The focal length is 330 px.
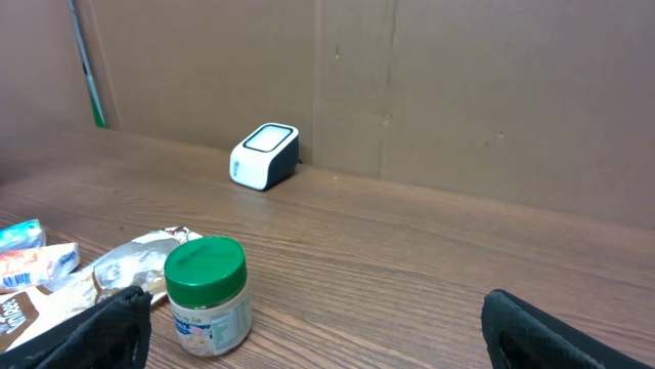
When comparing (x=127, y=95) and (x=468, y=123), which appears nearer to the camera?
(x=468, y=123)

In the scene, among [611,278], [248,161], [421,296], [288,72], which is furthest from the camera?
[288,72]

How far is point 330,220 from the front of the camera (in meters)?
0.50

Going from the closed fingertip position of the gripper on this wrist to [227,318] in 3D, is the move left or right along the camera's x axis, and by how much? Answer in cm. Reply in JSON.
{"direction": "left", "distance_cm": 7.9}

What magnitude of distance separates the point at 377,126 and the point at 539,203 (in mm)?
304

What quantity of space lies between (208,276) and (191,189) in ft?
1.19

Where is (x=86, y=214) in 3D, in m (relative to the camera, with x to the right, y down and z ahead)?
(-0.363, 0.048, 0.501)

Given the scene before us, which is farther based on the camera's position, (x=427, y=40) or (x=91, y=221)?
(x=427, y=40)

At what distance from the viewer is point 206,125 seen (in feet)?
2.65

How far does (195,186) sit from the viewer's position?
60.1 cm

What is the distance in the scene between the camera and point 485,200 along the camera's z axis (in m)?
0.57

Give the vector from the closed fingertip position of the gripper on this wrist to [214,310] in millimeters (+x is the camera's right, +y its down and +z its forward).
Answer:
(-87, 66, 167)

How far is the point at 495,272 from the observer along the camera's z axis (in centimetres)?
39.8

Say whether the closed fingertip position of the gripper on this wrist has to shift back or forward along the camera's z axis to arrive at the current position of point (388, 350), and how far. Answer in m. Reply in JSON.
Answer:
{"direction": "forward", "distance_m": 0.202}

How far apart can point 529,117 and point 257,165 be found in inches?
17.47

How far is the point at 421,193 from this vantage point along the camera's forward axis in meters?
0.59

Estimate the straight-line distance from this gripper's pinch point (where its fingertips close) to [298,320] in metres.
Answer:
0.25

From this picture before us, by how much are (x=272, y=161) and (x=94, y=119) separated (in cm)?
78.1

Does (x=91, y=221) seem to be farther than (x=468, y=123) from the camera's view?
No

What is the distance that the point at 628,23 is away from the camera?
1.402ft

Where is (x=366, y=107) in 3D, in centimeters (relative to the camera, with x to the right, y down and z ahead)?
(7.8, -14.0, 61.2)

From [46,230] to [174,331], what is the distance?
0.973 feet

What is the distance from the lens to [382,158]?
63.6 cm

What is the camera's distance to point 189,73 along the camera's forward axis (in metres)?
0.77

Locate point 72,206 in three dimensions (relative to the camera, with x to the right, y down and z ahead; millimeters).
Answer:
(-399, 37, 520)

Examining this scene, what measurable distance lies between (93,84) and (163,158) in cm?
46.6

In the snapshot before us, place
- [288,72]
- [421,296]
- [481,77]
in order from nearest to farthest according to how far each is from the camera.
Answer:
[421,296]
[481,77]
[288,72]
